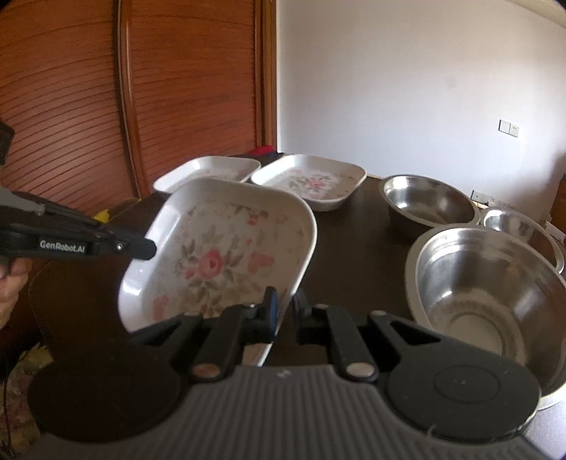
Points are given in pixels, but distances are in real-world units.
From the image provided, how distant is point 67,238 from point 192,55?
3.048 ft

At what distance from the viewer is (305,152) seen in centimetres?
225.0

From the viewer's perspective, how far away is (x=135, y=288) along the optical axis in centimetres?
15.5

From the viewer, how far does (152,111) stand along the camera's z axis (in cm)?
70.7

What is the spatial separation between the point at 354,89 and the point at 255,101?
1002 mm

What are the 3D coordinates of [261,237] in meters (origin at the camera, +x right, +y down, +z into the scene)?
(-0.016, 0.003, 0.158)

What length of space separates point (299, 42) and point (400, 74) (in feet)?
2.81

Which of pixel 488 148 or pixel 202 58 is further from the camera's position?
pixel 488 148

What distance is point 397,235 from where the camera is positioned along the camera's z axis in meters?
0.27

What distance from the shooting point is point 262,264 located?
0.490 feet

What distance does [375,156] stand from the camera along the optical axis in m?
1.92

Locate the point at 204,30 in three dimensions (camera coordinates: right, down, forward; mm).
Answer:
(-314, -761, 724)

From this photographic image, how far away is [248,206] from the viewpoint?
0.17 m

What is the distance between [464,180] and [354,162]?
0.91 m

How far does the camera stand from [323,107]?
1942 mm

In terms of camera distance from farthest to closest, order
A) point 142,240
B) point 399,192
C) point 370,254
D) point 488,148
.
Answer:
point 488,148 → point 399,192 → point 370,254 → point 142,240

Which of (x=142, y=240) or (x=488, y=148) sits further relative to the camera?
(x=488, y=148)
